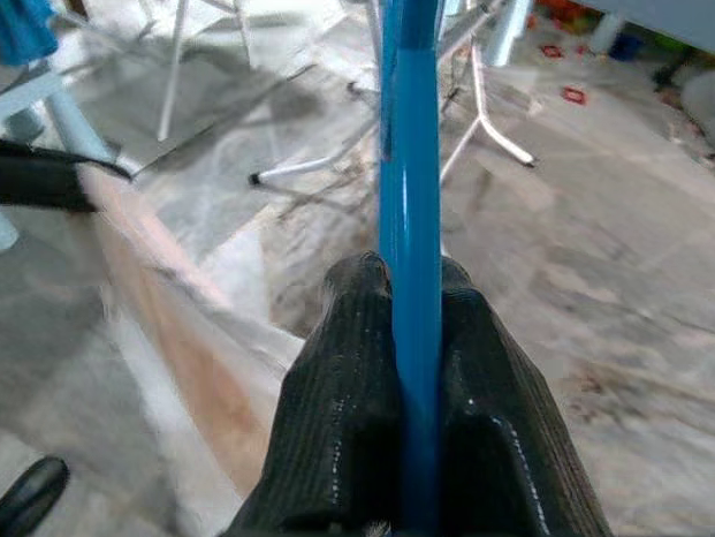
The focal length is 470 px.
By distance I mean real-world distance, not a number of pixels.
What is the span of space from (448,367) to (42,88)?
1.091 m

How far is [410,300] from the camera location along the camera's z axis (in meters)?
0.063

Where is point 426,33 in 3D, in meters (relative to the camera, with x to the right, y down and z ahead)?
(0.011, -0.037, 0.074)

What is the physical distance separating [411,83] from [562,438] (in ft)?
0.181

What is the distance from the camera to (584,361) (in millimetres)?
1005

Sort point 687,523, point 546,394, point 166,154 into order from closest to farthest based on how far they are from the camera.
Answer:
point 546,394, point 687,523, point 166,154

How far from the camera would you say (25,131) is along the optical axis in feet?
3.590

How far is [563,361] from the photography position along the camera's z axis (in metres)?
0.998

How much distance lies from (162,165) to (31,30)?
1.311ft

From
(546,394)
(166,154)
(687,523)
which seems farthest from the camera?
(166,154)

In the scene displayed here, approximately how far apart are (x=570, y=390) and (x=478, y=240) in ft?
1.307

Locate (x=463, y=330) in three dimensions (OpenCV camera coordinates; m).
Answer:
(0.015, 0.009, 0.066)

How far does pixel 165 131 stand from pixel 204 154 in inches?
4.46

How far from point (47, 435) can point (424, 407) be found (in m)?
0.977

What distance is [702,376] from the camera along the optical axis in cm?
102.5

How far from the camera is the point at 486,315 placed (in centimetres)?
7.0

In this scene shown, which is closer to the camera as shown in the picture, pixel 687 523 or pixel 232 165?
pixel 687 523

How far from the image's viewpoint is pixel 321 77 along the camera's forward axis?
4.688 feet

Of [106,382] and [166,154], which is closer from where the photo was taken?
[106,382]

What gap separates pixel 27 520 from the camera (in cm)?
72.7

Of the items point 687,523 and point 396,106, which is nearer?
point 396,106

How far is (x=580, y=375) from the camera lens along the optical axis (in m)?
0.984

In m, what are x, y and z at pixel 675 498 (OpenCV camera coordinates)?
(0.594, 0.429, 0.875)
